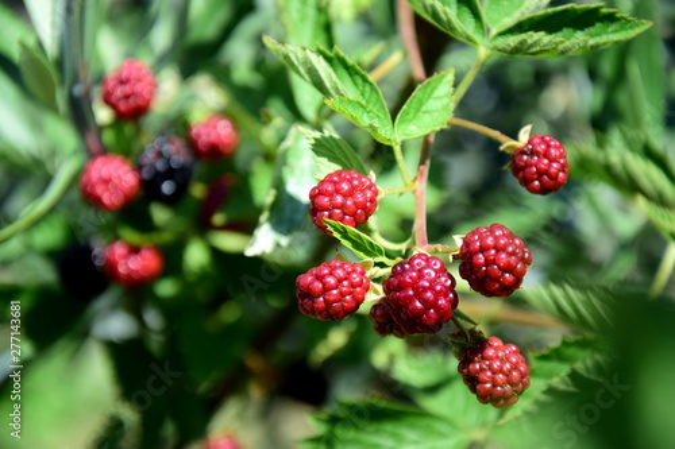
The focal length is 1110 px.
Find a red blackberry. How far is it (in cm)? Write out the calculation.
Location: (419, 295)
Opposite edges: (394, 333), (440, 260)
Apparent span = sqrt((440 - 394)**2 + (333 - 260)**2) = 86 px
Physical span ~ 1.6 cm
Distance = focal length * physical span / apparent span = 1110 * 1.6 / 86 = 20.7 cm
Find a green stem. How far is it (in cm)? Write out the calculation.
Location: (481, 130)
Opposite edges: (448, 119), (513, 140)
Apparent span = sqrt((513 - 448)**2 + (140 - 119)**2) = 68 px
Physical span ~ 1.4 cm
Distance = focal length * physical span / apparent span = 1110 * 1.4 / 68 = 22.9 cm
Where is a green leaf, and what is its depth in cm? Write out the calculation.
Location: (566, 31)
Opposite edges: (490, 42), (650, 22)
Apparent span = sqrt((650 - 490)**2 + (42 - 22)**2) = 161 px
Physical span ~ 3.2 cm
Distance = focal length * physical span / apparent span = 1110 * 3.2 / 161 = 22.1 cm
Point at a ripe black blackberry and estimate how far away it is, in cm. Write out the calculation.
Location: (166, 169)
Opposite edges: (161, 201), (172, 136)
Apparent span = sqrt((172 - 161)**2 + (201 - 136)**2) = 66 px
Physical span ~ 1.8 cm
Distance = focal length * physical span / apparent span = 1110 * 1.8 / 66 = 30.3 cm
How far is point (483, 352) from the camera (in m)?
0.211
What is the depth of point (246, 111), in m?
0.311
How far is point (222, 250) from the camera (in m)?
0.328
